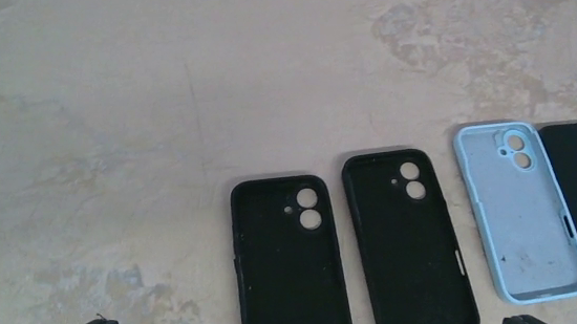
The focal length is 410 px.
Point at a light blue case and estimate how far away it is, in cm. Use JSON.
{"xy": [535, 256], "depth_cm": 32.4}
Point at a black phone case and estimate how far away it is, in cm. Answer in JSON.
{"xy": [423, 303], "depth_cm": 30.2}
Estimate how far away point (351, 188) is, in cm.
32.6
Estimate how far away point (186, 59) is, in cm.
35.9
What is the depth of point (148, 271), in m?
0.294
